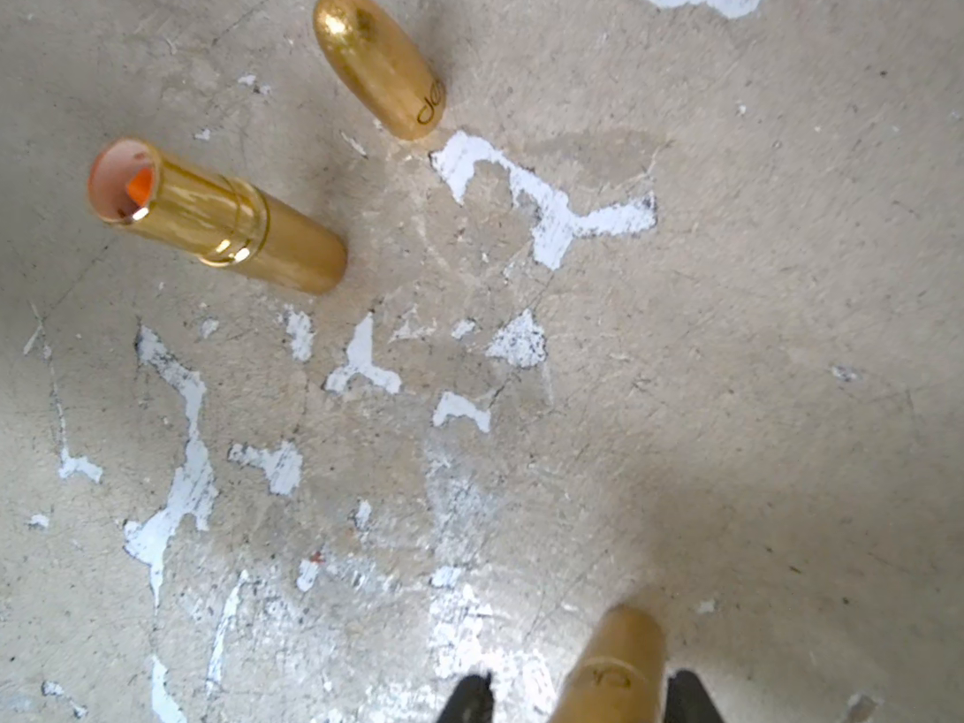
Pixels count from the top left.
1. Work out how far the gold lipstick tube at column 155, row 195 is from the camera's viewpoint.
11.0 centimeters
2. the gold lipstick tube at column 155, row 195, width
1.8 centimeters
